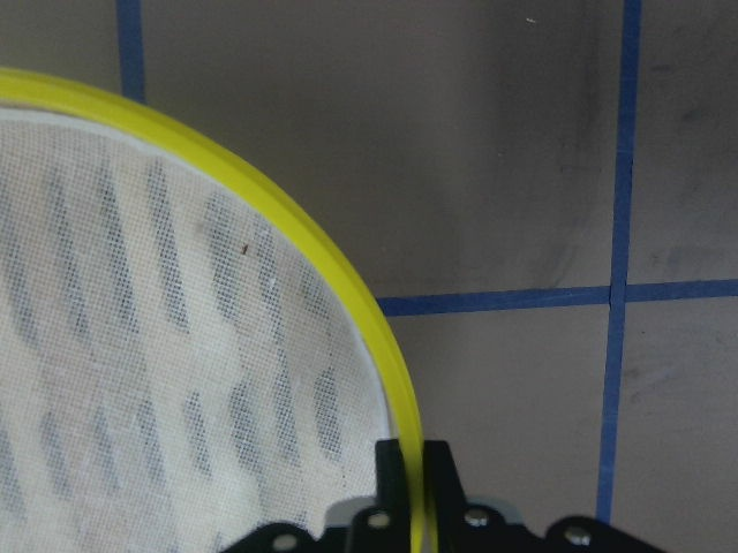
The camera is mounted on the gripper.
### closer one? the surface at column 119, row 177 / the surface at column 173, row 492
surface at column 119, row 177

### quick q: the surface at column 226, row 383 under 33 cm from the cam? (yes/no)
Yes

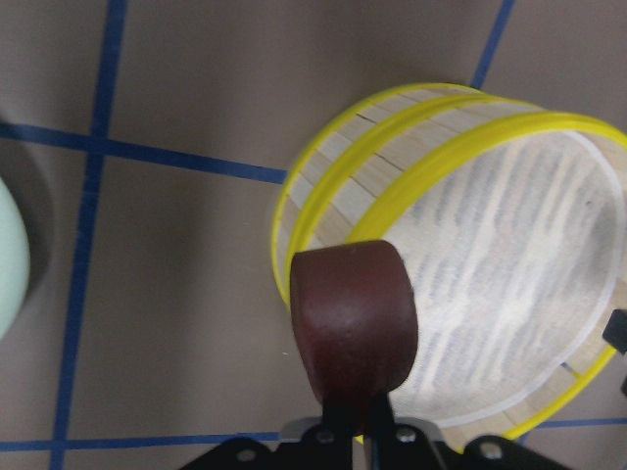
### closer one? the surface at column 428, row 434 / the surface at column 576, row 238
surface at column 428, row 434

### quick q: the surface at column 176, row 292 under 50 cm from the cam? (yes/no)
Yes

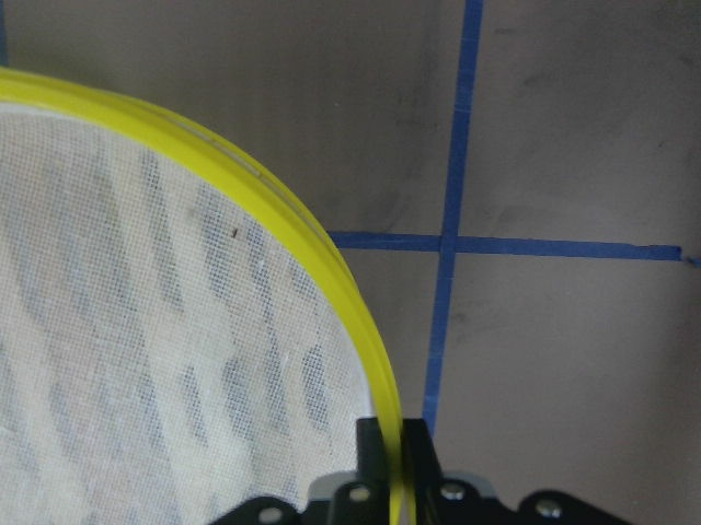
### closer one? the surface at column 434, row 279 / the surface at column 121, row 508
surface at column 121, row 508

### quick q: the surface at column 685, row 31 under 16 cm from the cam? (yes/no)
No

